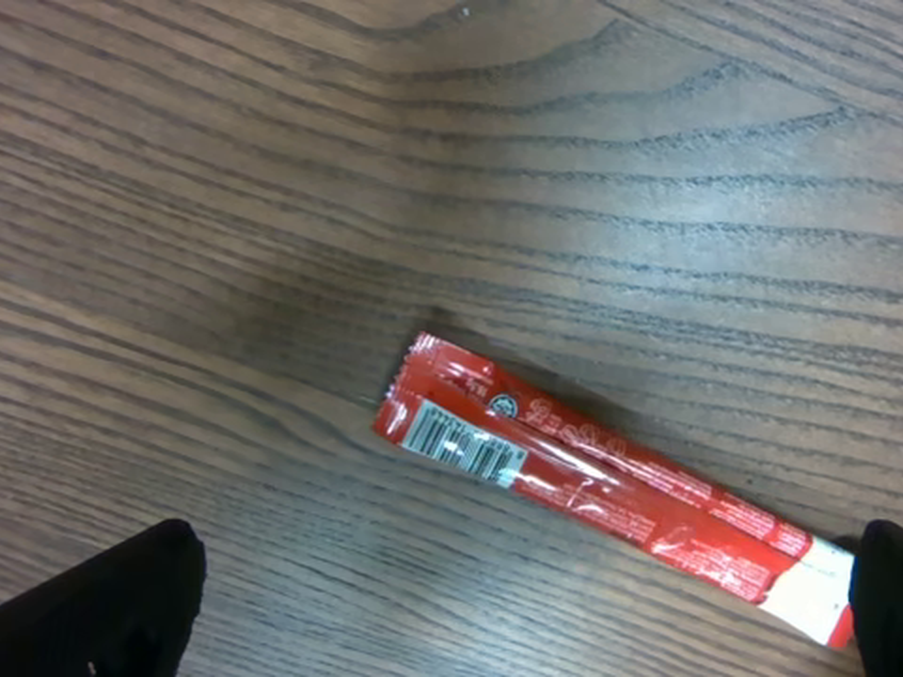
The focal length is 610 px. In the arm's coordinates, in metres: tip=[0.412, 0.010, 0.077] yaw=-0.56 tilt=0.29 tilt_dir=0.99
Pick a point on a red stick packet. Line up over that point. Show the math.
Red stick packet: pixel (437, 422)
Going straight down, the gripper lands at: (511, 419)
Gap right in the picture ≈ -0.020 m
Gap up in the picture ≈ -0.002 m
Picture right, in the arm's axes = (cos(yaw), sin(yaw)) = (cos(-0.56), sin(-0.56)) = (0.847, -0.531)
Picture up, in the arm's axes = (-sin(yaw), cos(yaw)) = (0.531, 0.847)
Move = gap right * picture right + gap up * picture up = -0.020 * (0.847, -0.531) + (-0.002) * (0.531, 0.847) = (-0.018, 0.009) m
Goal = tip + move = (0.412, 0.010) + (-0.018, 0.009) = (0.394, 0.019) m
Distance to move = sqrt((-0.018)^2 + 0.009^2) = 0.02012 m
Already lined up (within 0.02 m)? 0.02012 >= 0.02, so no
